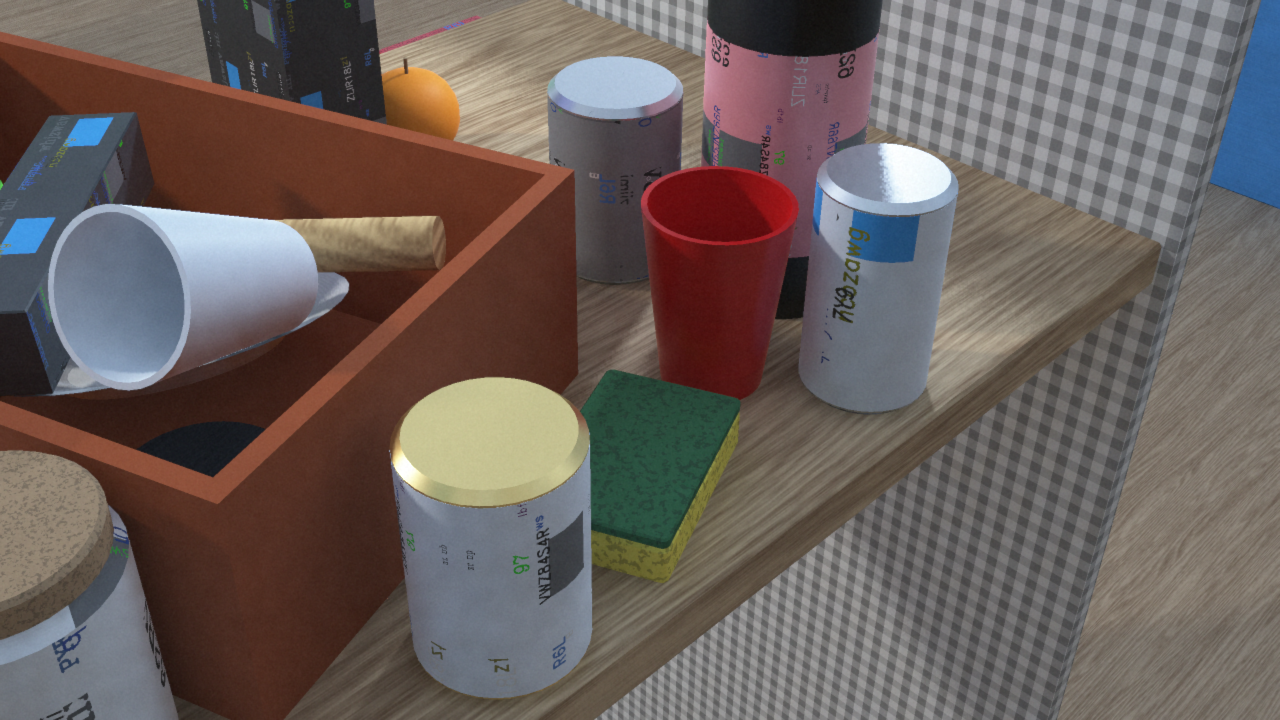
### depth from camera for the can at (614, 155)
about 74.9 cm

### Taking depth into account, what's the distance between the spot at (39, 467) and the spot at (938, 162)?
about 41.5 cm

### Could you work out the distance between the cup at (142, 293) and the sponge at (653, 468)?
about 23.2 cm

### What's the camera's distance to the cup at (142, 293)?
about 59.2 cm

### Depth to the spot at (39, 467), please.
about 48.2 cm

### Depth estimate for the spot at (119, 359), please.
about 56.6 cm

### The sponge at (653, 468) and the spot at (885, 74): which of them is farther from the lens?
the spot at (885, 74)

